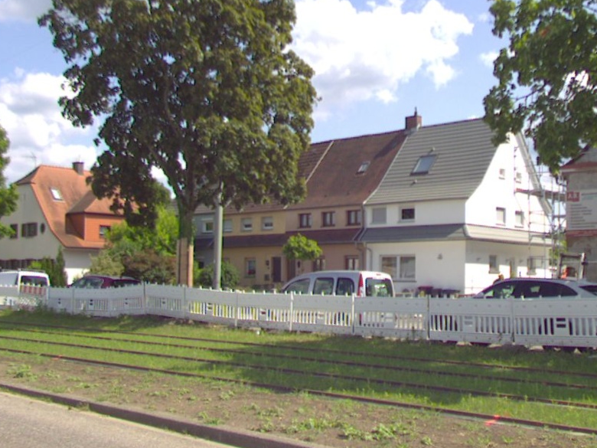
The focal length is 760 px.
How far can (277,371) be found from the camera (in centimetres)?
1214

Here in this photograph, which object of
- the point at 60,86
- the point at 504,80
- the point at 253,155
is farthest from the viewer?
the point at 60,86

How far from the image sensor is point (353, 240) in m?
42.0

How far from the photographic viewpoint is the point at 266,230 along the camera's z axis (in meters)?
47.8

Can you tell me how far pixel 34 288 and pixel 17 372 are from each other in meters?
18.9

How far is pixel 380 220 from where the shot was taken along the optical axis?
41583 millimetres

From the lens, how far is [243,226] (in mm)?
49726

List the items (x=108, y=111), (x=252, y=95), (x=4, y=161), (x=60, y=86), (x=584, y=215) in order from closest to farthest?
(x=252, y=95)
(x=60, y=86)
(x=108, y=111)
(x=584, y=215)
(x=4, y=161)

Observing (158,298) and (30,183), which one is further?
(30,183)

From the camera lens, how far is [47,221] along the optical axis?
58.5 m

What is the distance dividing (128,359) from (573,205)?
24.0 metres

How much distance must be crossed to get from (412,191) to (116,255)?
18.1 m

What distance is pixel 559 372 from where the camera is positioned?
39.0ft

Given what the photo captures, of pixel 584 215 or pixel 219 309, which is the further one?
pixel 584 215

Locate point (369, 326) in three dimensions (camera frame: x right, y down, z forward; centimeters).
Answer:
(171, 239, 1820)

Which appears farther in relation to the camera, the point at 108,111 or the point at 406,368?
the point at 108,111

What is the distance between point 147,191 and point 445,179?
17.8 m

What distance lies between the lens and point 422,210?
130ft

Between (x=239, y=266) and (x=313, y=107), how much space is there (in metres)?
24.6

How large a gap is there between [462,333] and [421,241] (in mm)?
22632

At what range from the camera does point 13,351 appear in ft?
51.7

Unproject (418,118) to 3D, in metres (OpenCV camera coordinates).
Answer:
(7.23, -6.14, 45.61)

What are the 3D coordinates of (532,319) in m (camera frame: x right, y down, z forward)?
(4.78, 1.90, 15.30)
